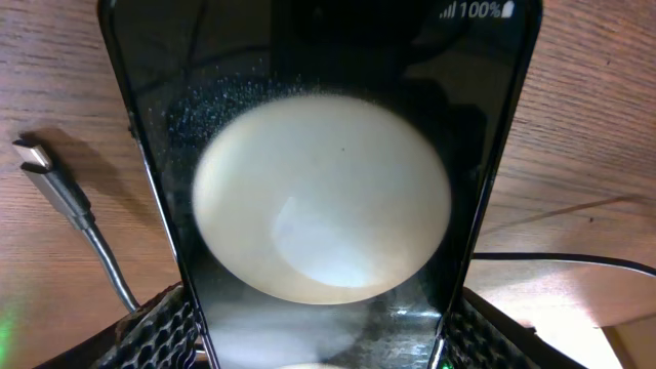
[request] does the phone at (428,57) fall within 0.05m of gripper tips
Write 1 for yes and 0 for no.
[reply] 0
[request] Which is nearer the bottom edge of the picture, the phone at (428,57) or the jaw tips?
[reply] the jaw tips
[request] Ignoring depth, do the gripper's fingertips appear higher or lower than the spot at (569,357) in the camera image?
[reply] higher
